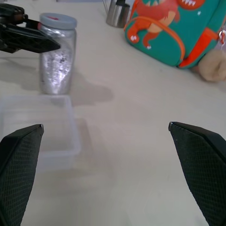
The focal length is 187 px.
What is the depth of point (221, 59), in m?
0.444
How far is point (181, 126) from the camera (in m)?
0.093
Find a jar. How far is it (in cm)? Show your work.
Location: (57, 60)
Opposite edges: (56, 94), (58, 13)
Size in the image = sqrt((58 - 56)^2 + (94 - 13)^2) = 81 px
Physical size: about 12.9 cm
Distance from the camera = focal length * physical size / size in the image = 187 * 12.9 / 81 = 29.8 cm
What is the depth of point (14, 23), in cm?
27.5
